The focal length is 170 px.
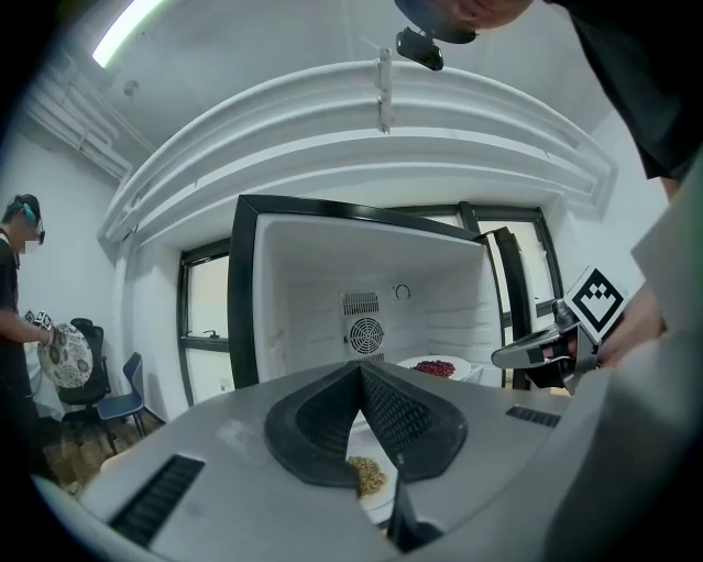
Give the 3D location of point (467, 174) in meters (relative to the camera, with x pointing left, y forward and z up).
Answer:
(-0.717, 0.805, 0.670)

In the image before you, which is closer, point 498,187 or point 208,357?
point 498,187

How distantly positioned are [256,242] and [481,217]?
144.7 cm

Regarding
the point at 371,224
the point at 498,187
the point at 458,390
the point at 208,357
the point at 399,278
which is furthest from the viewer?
the point at 208,357

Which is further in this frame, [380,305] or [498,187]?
[498,187]

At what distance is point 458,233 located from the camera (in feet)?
0.79

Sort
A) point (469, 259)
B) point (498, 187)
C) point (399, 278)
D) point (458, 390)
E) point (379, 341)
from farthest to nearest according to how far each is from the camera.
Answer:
point (498, 187), point (399, 278), point (379, 341), point (469, 259), point (458, 390)

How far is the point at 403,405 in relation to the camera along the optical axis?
6.7cm

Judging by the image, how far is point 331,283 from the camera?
36.2 centimetres

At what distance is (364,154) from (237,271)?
1.06 metres

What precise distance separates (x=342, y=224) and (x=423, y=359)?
13.37 inches

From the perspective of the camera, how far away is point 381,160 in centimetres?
86.5

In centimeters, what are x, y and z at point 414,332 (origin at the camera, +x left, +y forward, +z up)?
(-16.6, 41.4, -13.8)

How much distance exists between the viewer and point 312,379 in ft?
0.28

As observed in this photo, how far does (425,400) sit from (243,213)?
186mm

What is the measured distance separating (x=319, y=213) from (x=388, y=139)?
0.98m

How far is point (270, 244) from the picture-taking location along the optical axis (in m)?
0.15

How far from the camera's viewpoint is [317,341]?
329 mm

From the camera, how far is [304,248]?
0.634 ft

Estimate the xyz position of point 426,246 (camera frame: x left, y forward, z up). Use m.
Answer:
(-0.114, 0.238, 0.052)

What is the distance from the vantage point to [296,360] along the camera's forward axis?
306mm

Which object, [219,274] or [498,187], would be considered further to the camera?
[219,274]

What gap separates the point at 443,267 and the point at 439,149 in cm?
97.3
